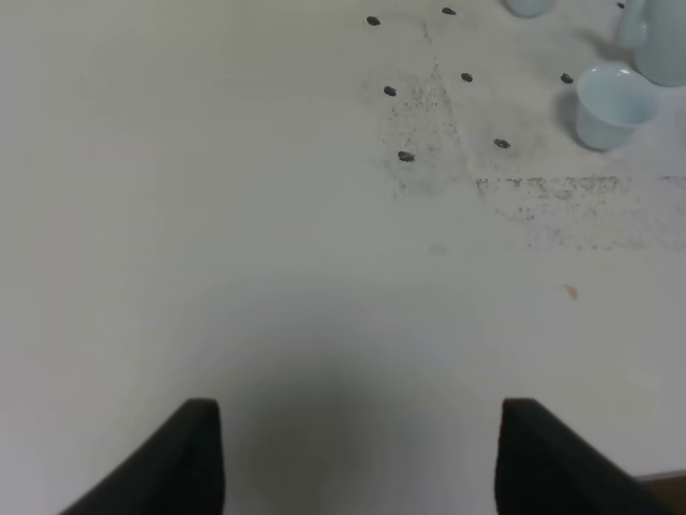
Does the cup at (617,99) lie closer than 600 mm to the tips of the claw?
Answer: Yes.
